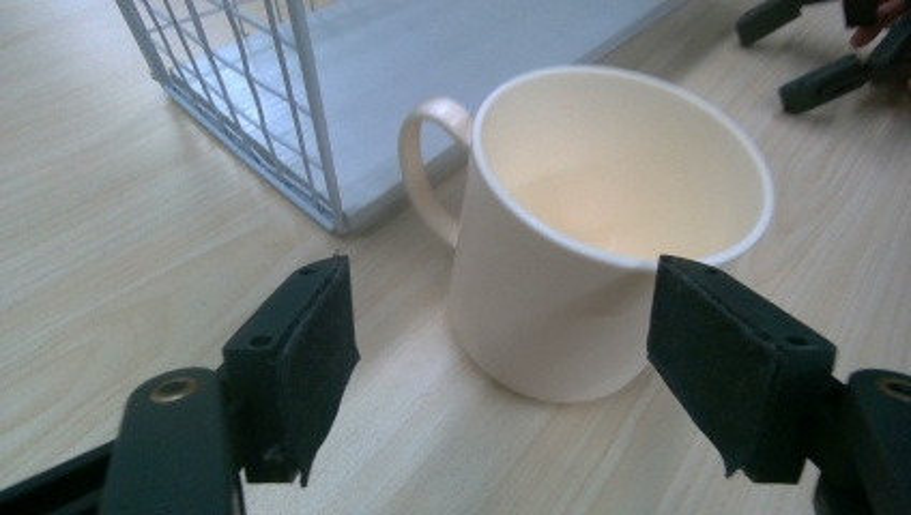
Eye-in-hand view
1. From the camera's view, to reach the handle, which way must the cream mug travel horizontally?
left
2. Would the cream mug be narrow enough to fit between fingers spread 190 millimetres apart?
yes
